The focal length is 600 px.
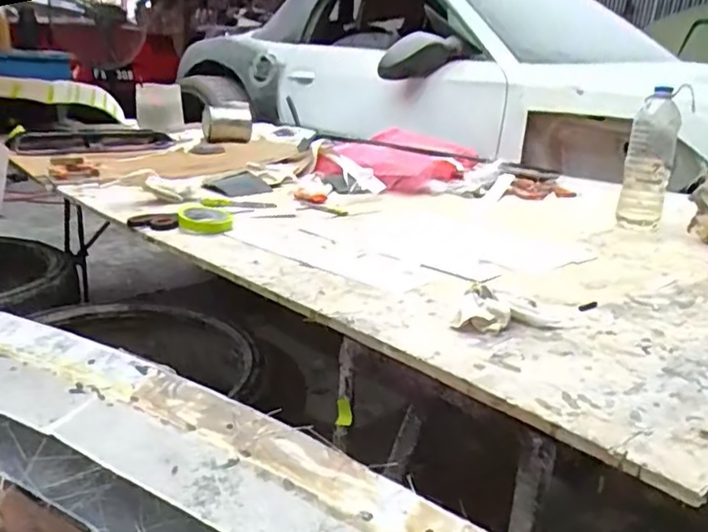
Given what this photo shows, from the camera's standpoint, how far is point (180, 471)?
1.431 ft

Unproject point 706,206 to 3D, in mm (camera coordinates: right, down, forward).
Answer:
(596, -101, 1006)

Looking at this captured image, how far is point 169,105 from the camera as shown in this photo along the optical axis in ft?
6.329

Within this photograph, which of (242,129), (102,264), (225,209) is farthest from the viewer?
(102,264)

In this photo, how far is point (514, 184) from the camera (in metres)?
1.409

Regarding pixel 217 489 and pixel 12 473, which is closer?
pixel 217 489

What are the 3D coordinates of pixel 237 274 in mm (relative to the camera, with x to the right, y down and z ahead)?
(-150, 11, 769)

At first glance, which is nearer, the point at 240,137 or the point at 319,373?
the point at 319,373

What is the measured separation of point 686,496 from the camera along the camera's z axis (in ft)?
1.311

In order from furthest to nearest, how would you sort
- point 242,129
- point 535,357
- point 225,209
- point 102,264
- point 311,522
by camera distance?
point 102,264 → point 242,129 → point 225,209 → point 535,357 → point 311,522

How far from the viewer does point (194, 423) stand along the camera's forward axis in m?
0.481

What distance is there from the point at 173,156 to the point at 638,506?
1353 millimetres

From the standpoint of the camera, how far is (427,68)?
2178 millimetres

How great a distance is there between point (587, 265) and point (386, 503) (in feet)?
1.918

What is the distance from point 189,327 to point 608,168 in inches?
55.37

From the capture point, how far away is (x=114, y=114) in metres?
1.935

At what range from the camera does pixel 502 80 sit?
211.6 centimetres

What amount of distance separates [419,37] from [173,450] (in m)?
1.834

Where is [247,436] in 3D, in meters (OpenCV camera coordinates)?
(-0.084, 0.133, 0.467)

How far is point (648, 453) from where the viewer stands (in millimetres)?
432

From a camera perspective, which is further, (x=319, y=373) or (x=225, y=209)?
(x=319, y=373)

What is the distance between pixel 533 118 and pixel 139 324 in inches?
51.04

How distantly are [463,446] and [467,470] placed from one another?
0.195ft
